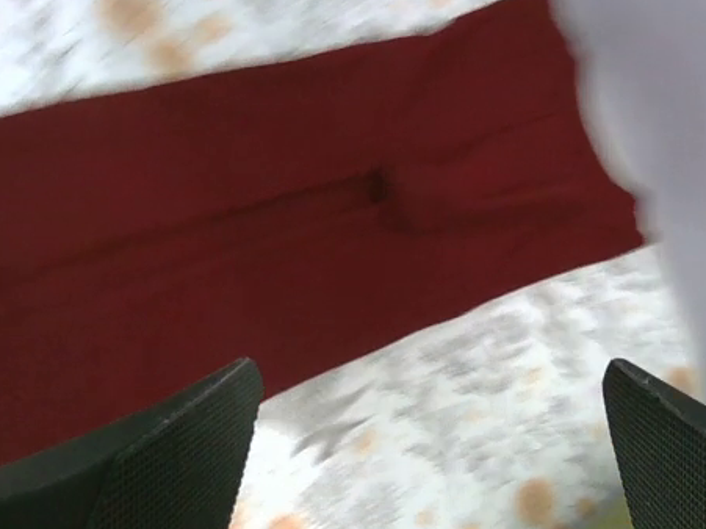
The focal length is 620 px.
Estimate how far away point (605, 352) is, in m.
0.580
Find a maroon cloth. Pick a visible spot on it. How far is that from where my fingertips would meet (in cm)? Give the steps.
Where the fingertips would meet: pixel (429, 372), depth ≈ 14.9 cm
Maroon cloth: pixel (295, 215), depth ≈ 46.7 cm
Ahead = object depth - fingertip depth = 46.7 - 14.9 = 31.8 cm
Right of the fingertips ≈ -10.5 cm
Down from the fingertips ≈ -7.8 cm
Straight-line distance = sqrt(ahead^2 + right^2 + down^2) = sqrt(31.8^2 + (-10.5)^2 + (-7.8)^2) = 34.4 cm
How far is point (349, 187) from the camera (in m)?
0.488
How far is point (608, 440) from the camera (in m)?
0.567
